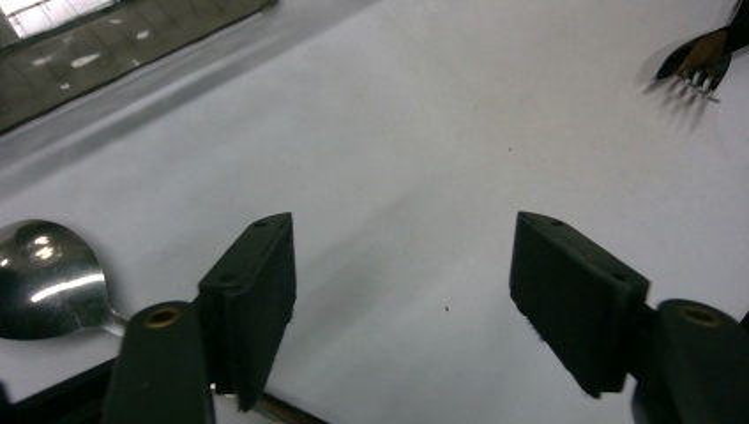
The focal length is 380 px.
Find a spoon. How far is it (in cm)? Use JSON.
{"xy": [48, 276], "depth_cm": 12.6}
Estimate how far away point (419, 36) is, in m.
0.190
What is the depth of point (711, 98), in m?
0.204
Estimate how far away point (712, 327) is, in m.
0.061
